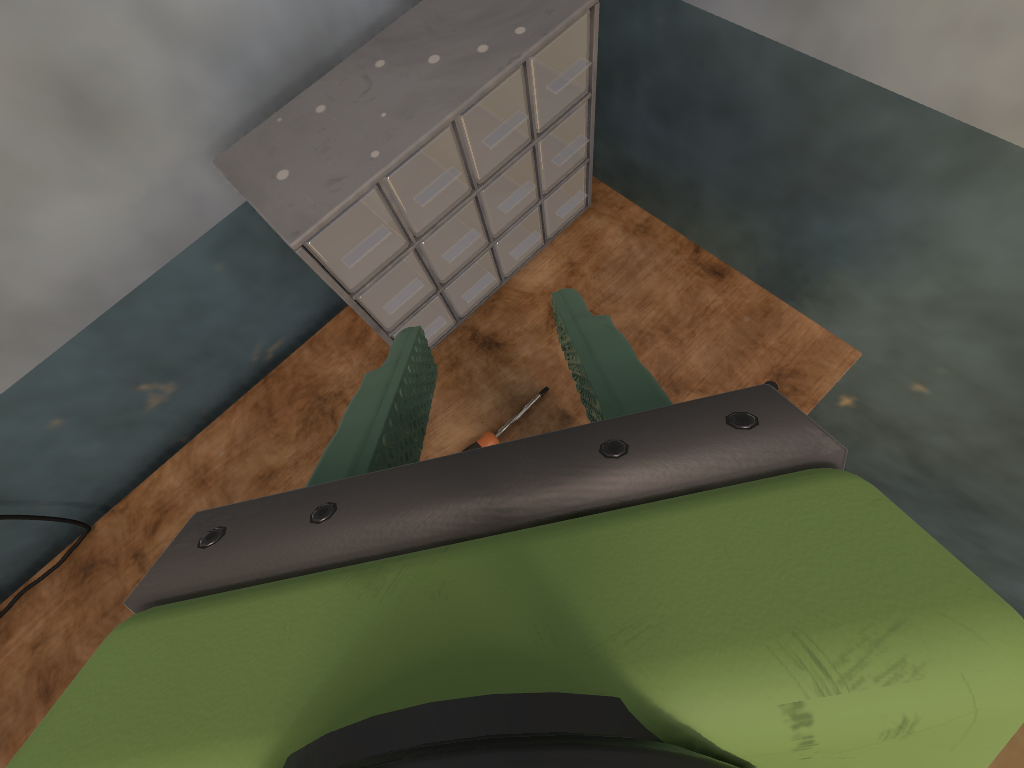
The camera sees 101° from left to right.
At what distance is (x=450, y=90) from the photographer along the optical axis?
411mm

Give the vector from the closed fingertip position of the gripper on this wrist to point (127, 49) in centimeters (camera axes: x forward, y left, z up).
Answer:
(18.3, 32.5, 26.9)

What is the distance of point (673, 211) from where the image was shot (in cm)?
79.2

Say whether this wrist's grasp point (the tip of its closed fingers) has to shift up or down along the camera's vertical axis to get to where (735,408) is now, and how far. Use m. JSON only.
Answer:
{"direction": "down", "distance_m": 0.026}

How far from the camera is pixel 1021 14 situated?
1.110 feet

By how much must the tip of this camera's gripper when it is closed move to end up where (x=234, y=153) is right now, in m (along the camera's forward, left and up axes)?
(0.243, 0.272, 0.211)

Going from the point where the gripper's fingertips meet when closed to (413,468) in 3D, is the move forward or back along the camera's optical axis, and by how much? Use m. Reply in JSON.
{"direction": "back", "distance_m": 0.107}

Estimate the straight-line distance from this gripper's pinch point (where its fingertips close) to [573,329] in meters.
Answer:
0.05

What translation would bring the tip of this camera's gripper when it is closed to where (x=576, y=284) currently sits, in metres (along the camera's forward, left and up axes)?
(0.478, -0.110, 0.134)

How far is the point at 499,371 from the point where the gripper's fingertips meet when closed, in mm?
449

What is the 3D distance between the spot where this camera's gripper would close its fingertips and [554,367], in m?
0.44

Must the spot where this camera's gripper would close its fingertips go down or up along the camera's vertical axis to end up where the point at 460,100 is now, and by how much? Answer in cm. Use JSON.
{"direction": "up", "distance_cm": 25.0}

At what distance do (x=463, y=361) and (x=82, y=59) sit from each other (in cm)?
47.3

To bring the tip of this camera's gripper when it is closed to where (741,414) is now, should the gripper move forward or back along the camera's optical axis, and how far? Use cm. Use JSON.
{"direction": "back", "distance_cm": 11.6}

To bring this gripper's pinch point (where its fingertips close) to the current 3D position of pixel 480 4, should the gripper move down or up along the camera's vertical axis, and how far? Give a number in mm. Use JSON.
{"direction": "up", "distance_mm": 380}

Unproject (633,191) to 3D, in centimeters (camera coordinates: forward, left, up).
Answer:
(83.5, -24.0, 38.1)

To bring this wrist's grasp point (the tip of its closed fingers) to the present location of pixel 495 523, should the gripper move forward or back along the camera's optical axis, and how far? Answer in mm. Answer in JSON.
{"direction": "back", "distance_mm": 123}

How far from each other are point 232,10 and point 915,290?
33.21 inches

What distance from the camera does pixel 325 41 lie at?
46.4 centimetres

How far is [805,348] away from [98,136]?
0.83 metres
